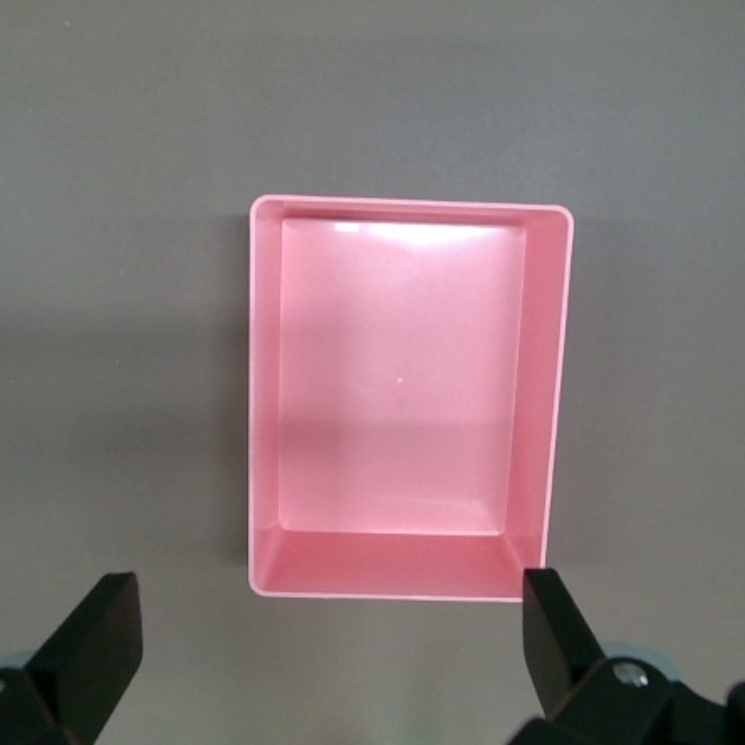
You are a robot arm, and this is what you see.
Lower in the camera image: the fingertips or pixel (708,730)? pixel (708,730)
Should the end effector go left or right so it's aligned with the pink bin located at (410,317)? right
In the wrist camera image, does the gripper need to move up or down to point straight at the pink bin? up
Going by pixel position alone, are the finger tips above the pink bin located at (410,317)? no
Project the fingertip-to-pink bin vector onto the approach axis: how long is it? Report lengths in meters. 0.436 m
